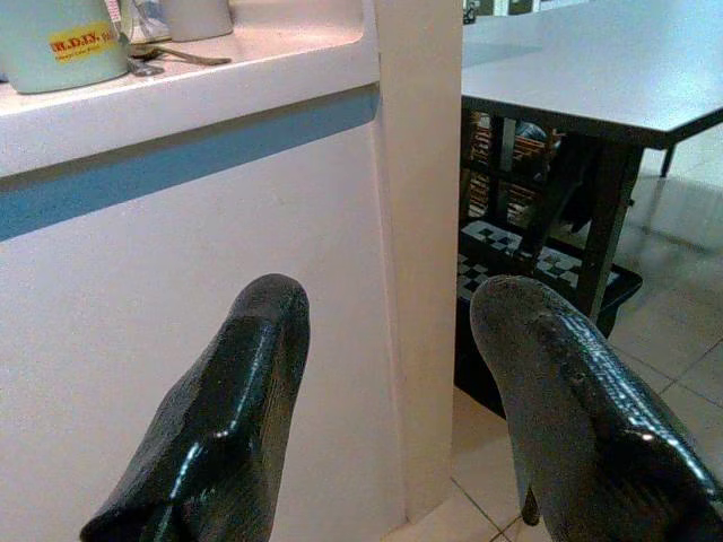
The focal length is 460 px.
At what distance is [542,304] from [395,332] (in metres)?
0.513

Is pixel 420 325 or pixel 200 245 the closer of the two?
pixel 200 245

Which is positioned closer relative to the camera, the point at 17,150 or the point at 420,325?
the point at 17,150

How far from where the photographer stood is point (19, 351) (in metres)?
0.350

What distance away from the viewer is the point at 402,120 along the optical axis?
436 millimetres

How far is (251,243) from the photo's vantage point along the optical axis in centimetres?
41.9

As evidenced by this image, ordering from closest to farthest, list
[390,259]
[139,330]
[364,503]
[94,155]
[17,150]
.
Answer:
[17,150] → [94,155] → [139,330] → [390,259] → [364,503]

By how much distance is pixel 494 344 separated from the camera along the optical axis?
0.094 metres

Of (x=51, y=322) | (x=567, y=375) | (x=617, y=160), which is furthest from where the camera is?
(x=617, y=160)

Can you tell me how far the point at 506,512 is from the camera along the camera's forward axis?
2.834 feet

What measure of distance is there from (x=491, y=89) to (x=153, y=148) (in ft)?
1.266

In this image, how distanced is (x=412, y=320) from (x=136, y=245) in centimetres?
34.8

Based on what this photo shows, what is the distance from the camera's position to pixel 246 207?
401 millimetres

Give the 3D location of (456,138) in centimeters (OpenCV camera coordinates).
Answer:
(10.2, -13.9, 48.6)

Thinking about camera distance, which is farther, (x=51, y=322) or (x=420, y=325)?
(x=420, y=325)

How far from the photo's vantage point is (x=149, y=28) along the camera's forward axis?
0.622m

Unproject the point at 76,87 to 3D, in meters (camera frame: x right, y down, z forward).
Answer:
(-0.203, -0.129, 0.323)

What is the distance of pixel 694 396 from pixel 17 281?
125.2 centimetres

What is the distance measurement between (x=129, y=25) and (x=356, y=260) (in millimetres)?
297

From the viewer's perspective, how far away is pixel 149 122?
315mm

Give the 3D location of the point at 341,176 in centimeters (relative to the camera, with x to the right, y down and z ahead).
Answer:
(-1.9, -8.8, 44.2)

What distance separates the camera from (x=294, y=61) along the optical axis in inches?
13.93

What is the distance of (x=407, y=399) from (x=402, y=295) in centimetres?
19.7
